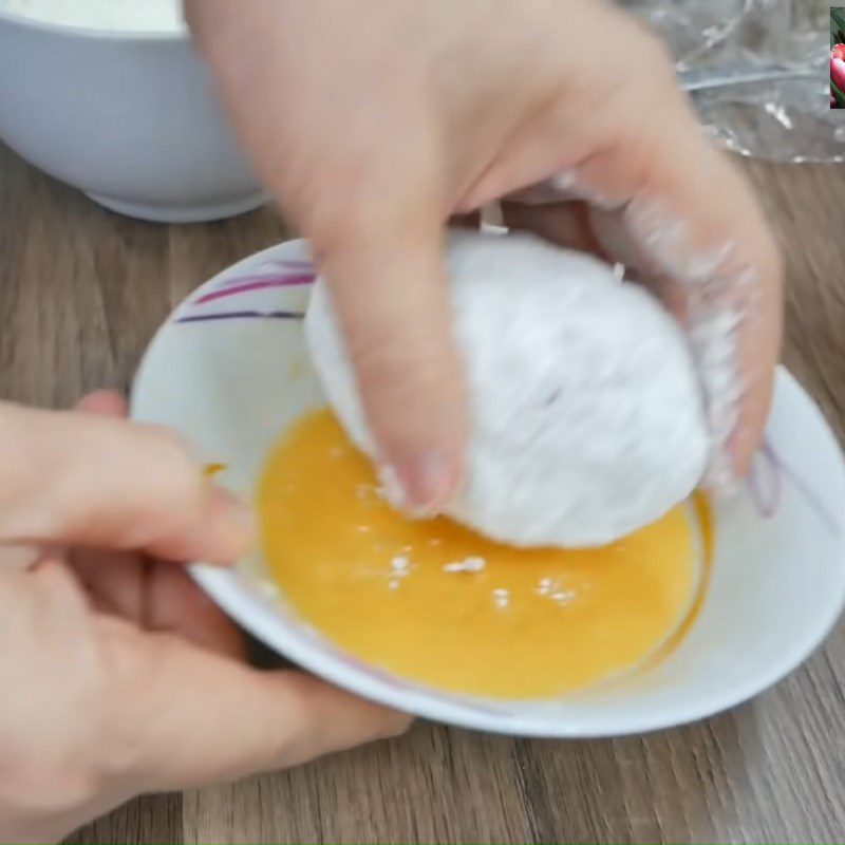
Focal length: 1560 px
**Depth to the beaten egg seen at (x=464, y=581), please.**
30.0 cm

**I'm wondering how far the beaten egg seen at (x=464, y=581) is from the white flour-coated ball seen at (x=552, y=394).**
4.8 cm

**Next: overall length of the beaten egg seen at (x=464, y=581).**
8.2 cm

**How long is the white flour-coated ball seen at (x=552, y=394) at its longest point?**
7.6 cm

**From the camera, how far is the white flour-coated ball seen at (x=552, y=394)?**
27.2 cm

